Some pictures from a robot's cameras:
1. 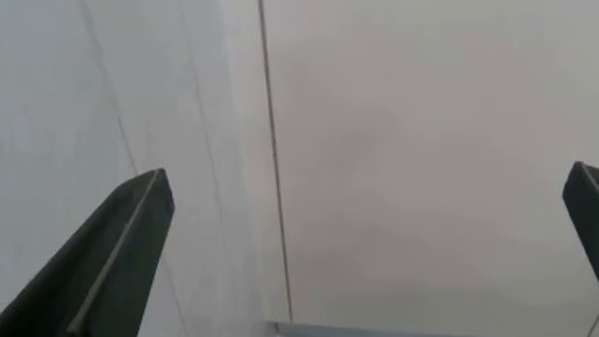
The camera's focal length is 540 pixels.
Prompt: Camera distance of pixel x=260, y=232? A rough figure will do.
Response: About 30 inches.

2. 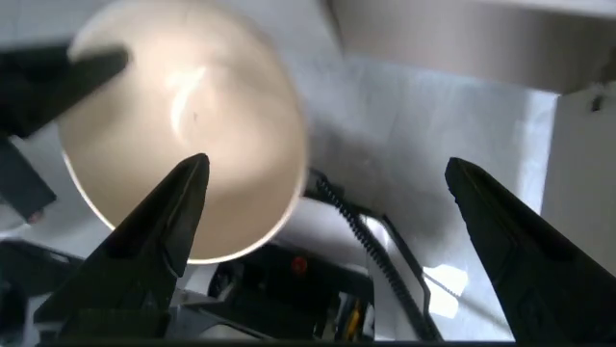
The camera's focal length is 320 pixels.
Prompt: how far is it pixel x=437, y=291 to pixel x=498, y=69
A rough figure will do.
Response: About 20 inches.

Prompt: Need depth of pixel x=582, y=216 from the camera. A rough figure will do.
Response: About 18 inches.

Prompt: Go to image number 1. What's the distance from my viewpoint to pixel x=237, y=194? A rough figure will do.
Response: About 26 inches.

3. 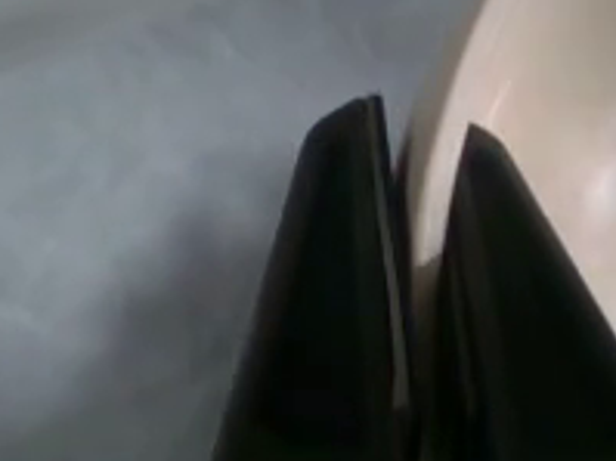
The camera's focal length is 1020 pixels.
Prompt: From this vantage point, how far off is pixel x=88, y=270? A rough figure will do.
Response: About 28 inches.

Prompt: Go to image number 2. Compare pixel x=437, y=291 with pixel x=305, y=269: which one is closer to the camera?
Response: Pixel x=305, y=269.

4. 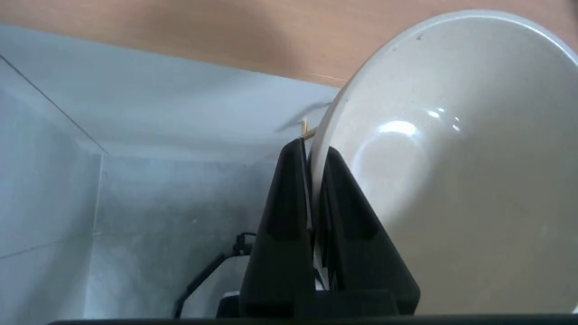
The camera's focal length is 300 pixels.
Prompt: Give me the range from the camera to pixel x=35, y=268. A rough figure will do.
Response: About 21 inches.

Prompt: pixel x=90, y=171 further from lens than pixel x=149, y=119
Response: Yes.

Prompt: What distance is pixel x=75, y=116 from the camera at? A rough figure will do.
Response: About 18 inches.

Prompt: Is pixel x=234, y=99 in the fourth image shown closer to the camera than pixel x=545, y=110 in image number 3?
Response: No.

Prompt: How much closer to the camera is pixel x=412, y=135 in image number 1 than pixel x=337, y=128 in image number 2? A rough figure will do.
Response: 5 inches.

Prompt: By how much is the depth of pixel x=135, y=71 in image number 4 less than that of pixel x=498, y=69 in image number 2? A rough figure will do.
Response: 11 inches.

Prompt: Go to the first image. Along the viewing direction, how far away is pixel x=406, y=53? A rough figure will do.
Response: About 23 inches.

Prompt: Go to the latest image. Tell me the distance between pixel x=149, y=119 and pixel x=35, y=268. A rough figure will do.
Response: About 15 inches.

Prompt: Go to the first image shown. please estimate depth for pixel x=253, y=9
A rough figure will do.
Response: About 23 inches.

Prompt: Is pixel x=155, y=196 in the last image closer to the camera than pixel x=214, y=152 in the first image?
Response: No.

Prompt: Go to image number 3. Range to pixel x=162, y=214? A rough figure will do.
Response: About 28 inches.

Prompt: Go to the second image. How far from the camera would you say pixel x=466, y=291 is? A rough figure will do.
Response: About 29 inches.

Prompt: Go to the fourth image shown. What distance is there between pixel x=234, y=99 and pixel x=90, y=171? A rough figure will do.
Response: About 25 inches.

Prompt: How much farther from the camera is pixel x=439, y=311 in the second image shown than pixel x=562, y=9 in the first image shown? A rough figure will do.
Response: 9 inches.

